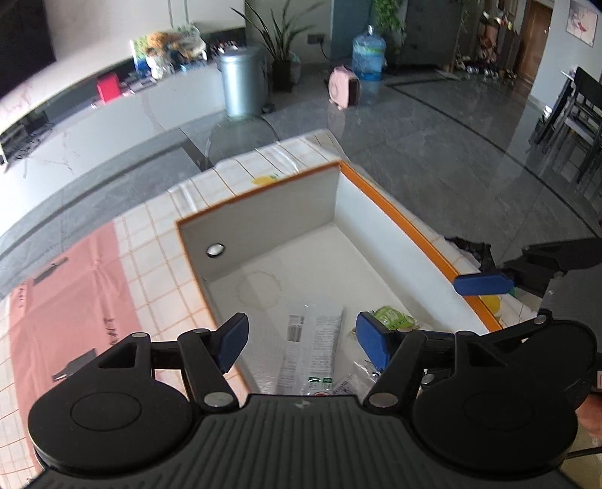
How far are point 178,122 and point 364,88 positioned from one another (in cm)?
135.8

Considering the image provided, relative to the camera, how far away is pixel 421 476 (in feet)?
0.115

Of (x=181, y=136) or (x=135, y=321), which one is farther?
(x=181, y=136)

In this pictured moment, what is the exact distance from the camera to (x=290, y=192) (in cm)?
33.9

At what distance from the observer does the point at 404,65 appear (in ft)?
6.937

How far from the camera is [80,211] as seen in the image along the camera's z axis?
1.031 metres

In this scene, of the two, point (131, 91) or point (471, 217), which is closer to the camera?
point (471, 217)

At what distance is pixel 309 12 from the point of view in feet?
5.129

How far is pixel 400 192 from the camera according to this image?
111.7cm

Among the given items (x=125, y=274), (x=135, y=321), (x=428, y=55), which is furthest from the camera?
(x=428, y=55)

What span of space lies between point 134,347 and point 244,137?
142.7 centimetres

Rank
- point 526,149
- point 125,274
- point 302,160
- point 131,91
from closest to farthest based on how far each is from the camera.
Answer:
point 125,274 → point 302,160 → point 131,91 → point 526,149

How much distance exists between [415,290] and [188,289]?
29.2cm

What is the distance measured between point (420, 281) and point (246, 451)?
29.7 cm

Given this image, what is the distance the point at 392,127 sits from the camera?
146.6 centimetres

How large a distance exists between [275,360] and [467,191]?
1.243 metres

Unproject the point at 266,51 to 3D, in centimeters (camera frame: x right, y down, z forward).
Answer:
(-24.3, -136.1, 154.9)

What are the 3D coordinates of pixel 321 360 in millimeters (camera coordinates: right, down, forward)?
(21, 117, 289)

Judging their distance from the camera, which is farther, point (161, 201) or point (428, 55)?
point (428, 55)

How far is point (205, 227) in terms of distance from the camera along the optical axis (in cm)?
30.1

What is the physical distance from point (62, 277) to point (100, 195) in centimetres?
99.0

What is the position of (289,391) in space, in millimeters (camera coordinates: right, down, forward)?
(-15, 149, 276)

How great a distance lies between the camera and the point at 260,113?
1.520 meters
